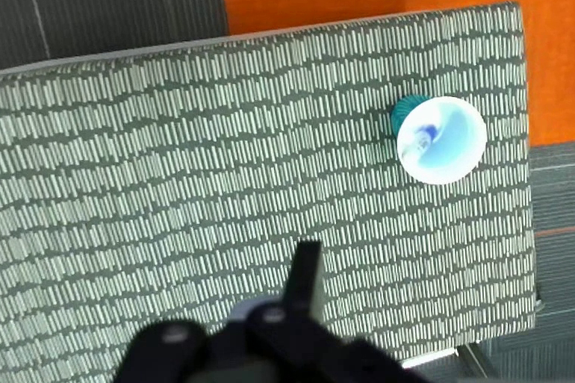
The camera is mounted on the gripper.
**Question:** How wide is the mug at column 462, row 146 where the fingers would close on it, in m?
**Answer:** about 0.096 meters

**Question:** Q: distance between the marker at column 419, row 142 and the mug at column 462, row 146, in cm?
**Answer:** about 5.0 centimeters

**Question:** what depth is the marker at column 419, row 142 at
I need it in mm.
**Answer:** about 623 millimeters

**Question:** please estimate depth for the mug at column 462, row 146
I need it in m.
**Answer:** about 0.603 meters

